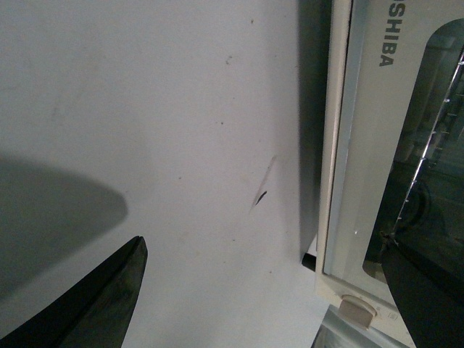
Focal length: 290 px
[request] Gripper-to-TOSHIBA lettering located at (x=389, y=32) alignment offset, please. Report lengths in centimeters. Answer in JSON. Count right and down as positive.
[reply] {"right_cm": 6.5, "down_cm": -6.1}
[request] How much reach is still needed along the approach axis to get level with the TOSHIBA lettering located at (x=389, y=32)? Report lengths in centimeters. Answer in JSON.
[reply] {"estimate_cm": 7.2}
